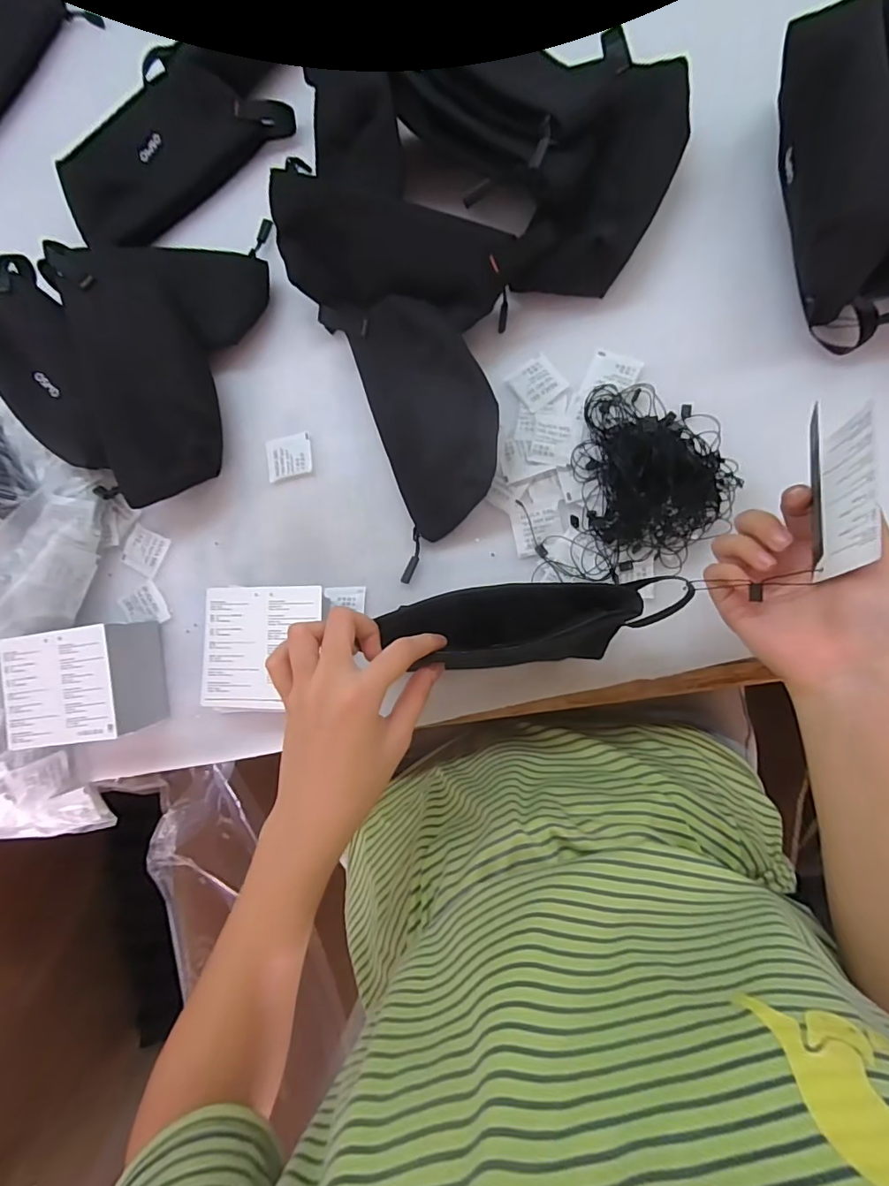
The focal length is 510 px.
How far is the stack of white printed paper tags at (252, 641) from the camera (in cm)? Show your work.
Edge pixels: (261, 586), (261, 711)
True size ≈ 10.2 cm
Size in the image = 711 - 586 = 125 px
Distance from the camera = focal length · true size / size in the image = 510 · 10.2 / 125 = 41.6 cm
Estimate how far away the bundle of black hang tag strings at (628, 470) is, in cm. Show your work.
Edge pixels: (550, 576), (716, 421)
True size ≈ 17.0 cm
Size in the image = √((716 - 550)² + (576 - 421)²) = 227 px
Distance from the camera = focal length · true size / size in the image = 510 · 17.0 / 227 = 38.2 cm
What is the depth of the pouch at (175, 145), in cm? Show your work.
Edge pixels: (74, 222), (274, 66)
True size ≈ 23.4 cm
Size in the image = √((274 - 74)² + (222 - 66)²) = 254 px
Distance from the camera = focal length · true size / size in the image = 510 · 23.4 / 254 = 47.0 cm
